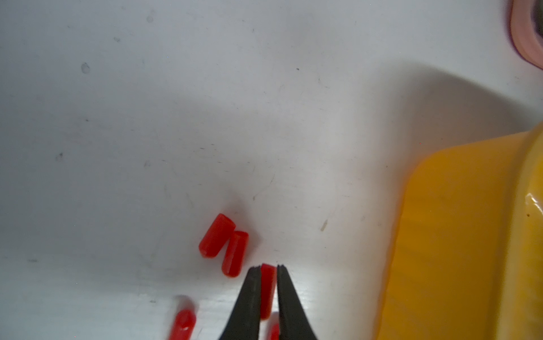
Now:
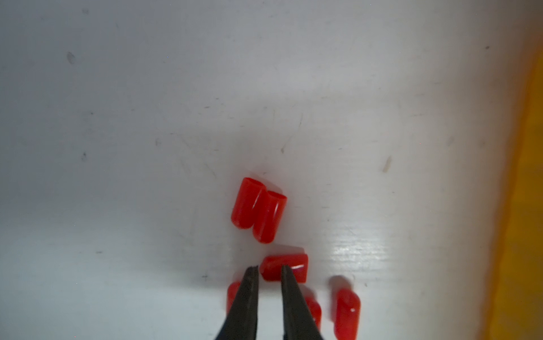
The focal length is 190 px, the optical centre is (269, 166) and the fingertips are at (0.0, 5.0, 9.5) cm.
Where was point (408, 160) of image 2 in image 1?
[337, 225]
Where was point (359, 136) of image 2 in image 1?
[309, 201]
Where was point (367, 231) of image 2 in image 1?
[303, 275]
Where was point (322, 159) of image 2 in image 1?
[282, 211]
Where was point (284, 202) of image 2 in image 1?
[247, 239]
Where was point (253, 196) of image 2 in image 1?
[224, 230]
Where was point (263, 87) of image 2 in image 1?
[250, 147]
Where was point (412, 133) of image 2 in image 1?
[342, 207]
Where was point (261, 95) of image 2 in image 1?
[247, 152]
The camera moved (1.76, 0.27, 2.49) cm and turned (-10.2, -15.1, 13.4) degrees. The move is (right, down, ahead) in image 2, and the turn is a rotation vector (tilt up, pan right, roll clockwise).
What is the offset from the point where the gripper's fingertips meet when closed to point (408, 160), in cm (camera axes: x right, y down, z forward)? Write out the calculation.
In image 1: (337, 225)
Lens distortion: small, but non-square pixels can throw off triangulation
Estimated depth: about 8.9 cm
Right of the camera = (x - centre x) * depth / focal length = (408 - 269) * 8.9 / 190 = 6.5 cm
Down from the camera = (y - centre y) * depth / focal length = (160 - 166) * 8.9 / 190 = -0.3 cm
Offset = (right, down, depth) - fingertips = (6.5, -0.3, 8.9) - (0.0, 5.0, 9.5) = (6.5, -5.3, -0.6) cm
Between the fingers? no
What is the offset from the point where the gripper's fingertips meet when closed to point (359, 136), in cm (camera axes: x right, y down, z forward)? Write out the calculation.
In image 1: (309, 201)
Lens distortion: small, but non-square pixels can throw off triangulation
Estimated depth: about 9.0 cm
Right of the camera = (x - centre x) * depth / focal length = (359 - 269) * 9.0 / 190 = 4.3 cm
Down from the camera = (y - centre y) * depth / focal length = (136 - 166) * 9.0 / 190 = -1.4 cm
Offset = (right, down, depth) - fingertips = (4.3, -1.4, 9.0) - (0.0, 5.0, 9.5) = (4.3, -6.4, -0.5) cm
Between the fingers? no
